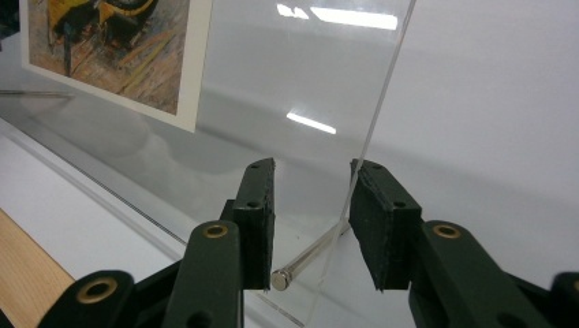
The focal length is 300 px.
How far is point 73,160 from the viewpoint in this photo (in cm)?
25.5

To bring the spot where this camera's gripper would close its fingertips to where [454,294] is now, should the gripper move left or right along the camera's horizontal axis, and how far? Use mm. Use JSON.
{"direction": "right", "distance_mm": 21}

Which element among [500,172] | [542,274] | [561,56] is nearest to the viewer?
[542,274]

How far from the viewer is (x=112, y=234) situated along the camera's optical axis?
0.626 ft

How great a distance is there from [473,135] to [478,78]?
0.213ft

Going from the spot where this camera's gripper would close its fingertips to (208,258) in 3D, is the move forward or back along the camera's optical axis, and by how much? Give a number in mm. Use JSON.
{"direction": "back", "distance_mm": 50}

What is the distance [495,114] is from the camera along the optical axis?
0.669 feet

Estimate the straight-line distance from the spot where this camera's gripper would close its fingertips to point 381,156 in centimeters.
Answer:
9.8

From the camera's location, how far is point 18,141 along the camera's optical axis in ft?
0.89

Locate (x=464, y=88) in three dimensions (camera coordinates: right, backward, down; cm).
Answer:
(13.4, -22.5, -5.8)

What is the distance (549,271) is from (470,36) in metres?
0.21

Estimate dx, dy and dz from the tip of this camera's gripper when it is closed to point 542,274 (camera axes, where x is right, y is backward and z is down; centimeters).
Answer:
(11.0, -2.6, 4.5)

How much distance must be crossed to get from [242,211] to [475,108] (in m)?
0.20

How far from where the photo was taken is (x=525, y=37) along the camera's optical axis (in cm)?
25.3

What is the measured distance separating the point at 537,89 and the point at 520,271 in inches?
5.69

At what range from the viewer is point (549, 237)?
0.15m

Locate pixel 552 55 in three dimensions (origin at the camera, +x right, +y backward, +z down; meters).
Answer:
(0.208, -0.233, -0.085)

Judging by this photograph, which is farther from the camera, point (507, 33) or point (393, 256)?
point (507, 33)

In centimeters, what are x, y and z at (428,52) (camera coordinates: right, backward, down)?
(12.3, -26.0, -9.8)

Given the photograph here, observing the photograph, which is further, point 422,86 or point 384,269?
point 422,86

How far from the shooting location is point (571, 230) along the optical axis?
0.486ft

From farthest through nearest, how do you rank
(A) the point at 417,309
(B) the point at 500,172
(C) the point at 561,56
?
(C) the point at 561,56, (B) the point at 500,172, (A) the point at 417,309

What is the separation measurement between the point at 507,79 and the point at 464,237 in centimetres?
21.5

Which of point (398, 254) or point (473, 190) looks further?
point (473, 190)

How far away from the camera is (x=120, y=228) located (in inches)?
7.59

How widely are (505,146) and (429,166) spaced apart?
0.165ft

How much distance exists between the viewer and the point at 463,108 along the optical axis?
0.693 ft
